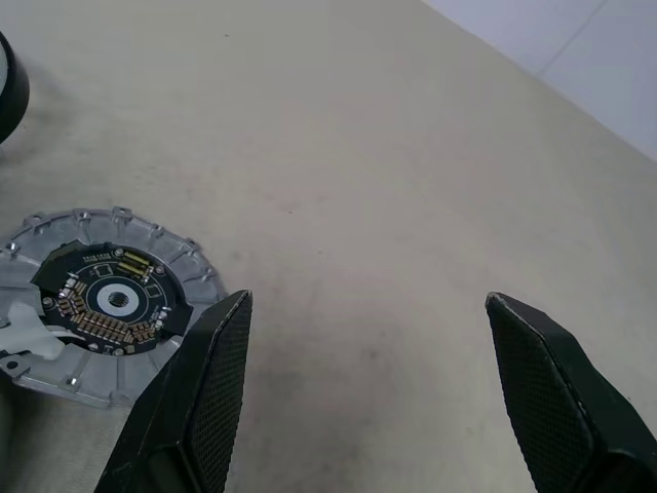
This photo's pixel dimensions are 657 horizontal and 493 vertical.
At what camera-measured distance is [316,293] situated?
0.676ft

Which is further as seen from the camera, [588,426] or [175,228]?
[175,228]

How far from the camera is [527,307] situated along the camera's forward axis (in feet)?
0.304

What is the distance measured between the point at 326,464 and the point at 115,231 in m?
0.127

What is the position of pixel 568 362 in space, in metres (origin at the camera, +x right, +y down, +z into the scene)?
(0.045, 0.021, 0.073)

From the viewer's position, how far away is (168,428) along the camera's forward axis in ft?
0.205

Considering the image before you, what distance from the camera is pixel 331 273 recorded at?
0.217 metres

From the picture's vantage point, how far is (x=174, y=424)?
6.3 cm

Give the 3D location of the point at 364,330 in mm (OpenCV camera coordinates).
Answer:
(21, 42, 203)

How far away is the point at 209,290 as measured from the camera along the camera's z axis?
0.560ft

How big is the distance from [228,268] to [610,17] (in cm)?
63.2

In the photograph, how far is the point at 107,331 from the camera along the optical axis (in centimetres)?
14.3

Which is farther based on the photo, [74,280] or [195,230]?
[195,230]

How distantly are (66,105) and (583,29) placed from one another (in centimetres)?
64.1

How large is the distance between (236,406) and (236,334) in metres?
0.015

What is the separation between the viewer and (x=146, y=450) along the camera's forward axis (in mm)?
60

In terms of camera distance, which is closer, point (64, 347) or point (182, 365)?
point (182, 365)

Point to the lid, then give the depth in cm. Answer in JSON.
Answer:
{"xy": [108, 302], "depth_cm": 14.9}
